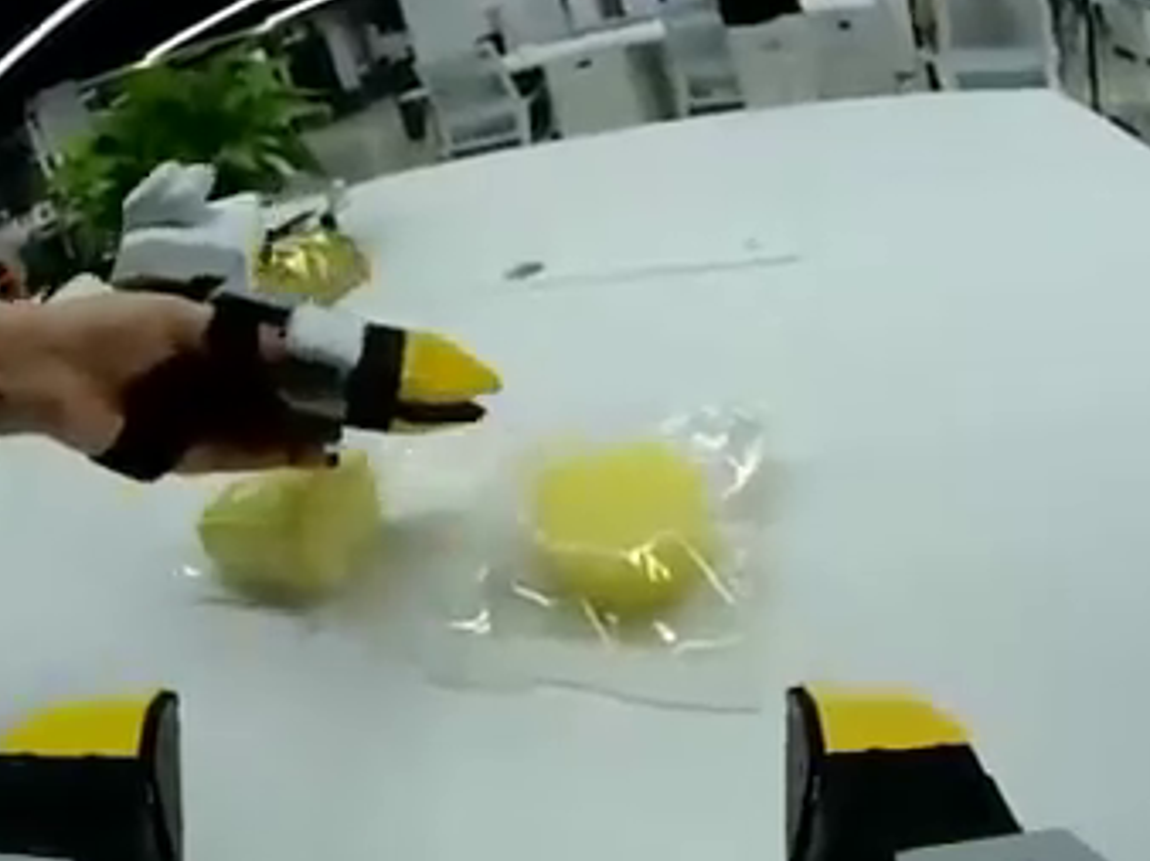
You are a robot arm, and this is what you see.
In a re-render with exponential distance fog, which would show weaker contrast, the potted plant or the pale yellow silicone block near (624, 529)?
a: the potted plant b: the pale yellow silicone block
a: the potted plant
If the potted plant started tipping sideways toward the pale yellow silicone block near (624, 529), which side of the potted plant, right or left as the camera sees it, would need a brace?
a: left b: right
b: right
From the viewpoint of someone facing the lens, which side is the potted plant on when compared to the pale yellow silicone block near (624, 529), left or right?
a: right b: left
a: right
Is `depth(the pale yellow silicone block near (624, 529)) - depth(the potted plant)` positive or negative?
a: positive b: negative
b: negative
